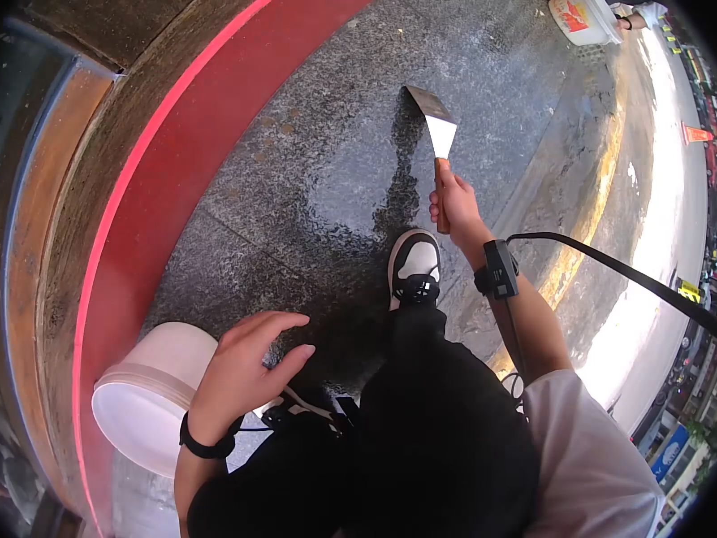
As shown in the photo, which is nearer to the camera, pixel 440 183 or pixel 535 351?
pixel 535 351

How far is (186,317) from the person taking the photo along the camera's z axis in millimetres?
447

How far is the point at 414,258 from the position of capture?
1.524ft

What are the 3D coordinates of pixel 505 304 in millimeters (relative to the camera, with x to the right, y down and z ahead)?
(177, 42, 294)

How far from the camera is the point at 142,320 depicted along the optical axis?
1.384 feet

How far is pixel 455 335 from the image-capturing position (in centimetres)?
78.9

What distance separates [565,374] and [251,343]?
0.32 m

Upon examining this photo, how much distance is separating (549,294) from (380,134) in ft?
2.73

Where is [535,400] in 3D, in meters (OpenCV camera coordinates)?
(0.166, 0.120, 0.194)

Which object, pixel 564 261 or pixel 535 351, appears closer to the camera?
pixel 535 351

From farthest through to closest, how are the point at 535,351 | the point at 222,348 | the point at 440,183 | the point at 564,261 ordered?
the point at 564,261
the point at 440,183
the point at 535,351
the point at 222,348

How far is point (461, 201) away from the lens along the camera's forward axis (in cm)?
36.0

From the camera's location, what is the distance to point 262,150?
1.337 feet

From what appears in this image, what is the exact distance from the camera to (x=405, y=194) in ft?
1.61

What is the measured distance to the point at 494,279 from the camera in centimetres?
30.1

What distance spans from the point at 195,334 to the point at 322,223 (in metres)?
0.31

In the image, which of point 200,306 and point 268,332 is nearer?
point 268,332

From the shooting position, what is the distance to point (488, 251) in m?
0.30

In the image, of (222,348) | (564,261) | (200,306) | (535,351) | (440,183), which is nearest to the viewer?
(222,348)

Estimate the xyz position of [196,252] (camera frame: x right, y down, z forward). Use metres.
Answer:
(-0.284, -0.029, 0.423)

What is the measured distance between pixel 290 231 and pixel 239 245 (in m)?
0.09

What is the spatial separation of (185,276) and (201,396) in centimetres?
29.4

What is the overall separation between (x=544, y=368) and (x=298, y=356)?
10.70 inches
